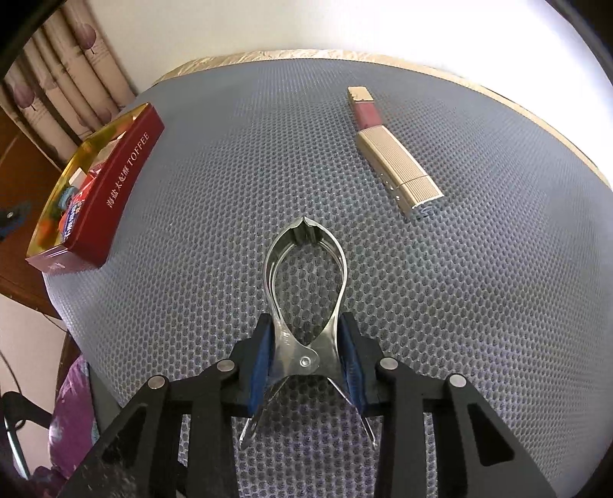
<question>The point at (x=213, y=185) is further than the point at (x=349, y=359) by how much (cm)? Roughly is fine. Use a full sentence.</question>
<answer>Along the optical axis, the point at (x=213, y=185) lies beyond the point at (x=349, y=359) by 9 cm.</answer>
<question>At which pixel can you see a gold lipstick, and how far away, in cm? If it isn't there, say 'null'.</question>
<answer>(x=394, y=157), 14 cm</answer>
